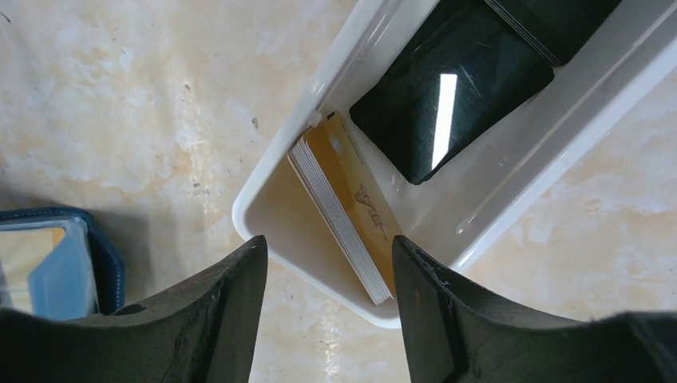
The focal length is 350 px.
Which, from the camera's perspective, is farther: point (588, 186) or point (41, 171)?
point (41, 171)

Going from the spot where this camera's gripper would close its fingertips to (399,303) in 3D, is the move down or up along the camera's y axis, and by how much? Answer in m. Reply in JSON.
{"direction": "down", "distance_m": 0.021}

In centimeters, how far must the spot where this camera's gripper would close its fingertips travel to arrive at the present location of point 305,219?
2.0

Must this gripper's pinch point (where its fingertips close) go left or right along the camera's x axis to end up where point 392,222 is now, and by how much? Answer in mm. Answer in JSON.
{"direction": "right", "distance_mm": 34}

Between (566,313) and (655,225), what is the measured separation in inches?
2.84

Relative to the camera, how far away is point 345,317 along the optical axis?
245 millimetres

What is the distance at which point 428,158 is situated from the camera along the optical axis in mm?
185

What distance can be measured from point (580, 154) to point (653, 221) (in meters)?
0.116

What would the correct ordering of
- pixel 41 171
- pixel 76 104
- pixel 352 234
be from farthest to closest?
1. pixel 41 171
2. pixel 76 104
3. pixel 352 234

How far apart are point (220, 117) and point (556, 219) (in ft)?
0.670

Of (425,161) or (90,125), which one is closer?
(425,161)

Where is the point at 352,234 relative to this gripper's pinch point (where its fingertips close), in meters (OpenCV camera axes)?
(0.010, -0.002, 0.002)

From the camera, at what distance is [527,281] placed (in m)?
0.214

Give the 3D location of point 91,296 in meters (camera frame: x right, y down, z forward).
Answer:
(-0.171, 0.071, 0.236)

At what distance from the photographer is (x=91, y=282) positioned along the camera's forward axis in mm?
236

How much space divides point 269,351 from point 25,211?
0.666ft

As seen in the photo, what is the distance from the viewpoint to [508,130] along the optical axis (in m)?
0.176

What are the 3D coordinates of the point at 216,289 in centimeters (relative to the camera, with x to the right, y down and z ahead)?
(-3.1, 2.4, 8.6)

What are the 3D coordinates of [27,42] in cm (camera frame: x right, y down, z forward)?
(-18.5, -9.0, 20.3)

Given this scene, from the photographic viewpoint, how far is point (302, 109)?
0.434ft

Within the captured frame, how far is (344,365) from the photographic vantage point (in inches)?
10.36

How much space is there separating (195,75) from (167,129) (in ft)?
0.130

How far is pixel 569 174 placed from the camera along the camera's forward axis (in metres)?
0.187

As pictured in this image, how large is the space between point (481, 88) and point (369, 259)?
0.100 metres

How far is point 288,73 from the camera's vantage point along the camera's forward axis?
18.8 centimetres

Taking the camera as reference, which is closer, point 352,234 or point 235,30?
point 352,234

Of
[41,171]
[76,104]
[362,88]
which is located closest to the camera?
[362,88]
